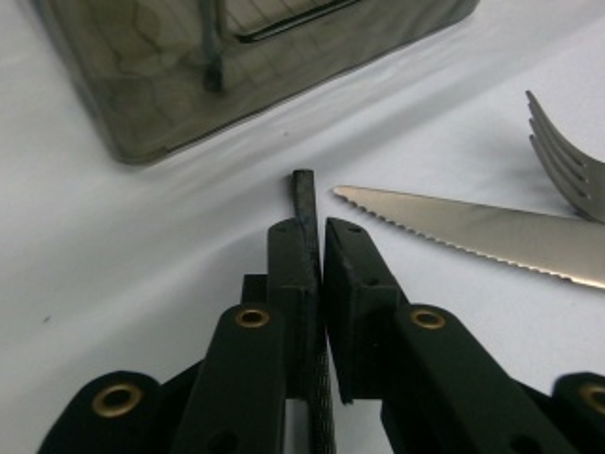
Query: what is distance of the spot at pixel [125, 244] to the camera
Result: From the viewpoint of this photo, the spot at pixel [125, 244] is 11.3 cm away.
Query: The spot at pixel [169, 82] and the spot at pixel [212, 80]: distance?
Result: Between the spot at pixel [169, 82] and the spot at pixel [212, 80], the distance is 1.3 cm.
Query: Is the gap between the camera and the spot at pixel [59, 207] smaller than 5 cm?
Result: nope
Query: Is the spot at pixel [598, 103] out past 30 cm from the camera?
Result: nope
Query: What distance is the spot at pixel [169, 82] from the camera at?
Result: The camera is separated from the spot at pixel [169, 82] by 9.9 cm.
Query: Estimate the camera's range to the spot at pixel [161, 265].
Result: The spot at pixel [161, 265] sits 11.2 cm from the camera.
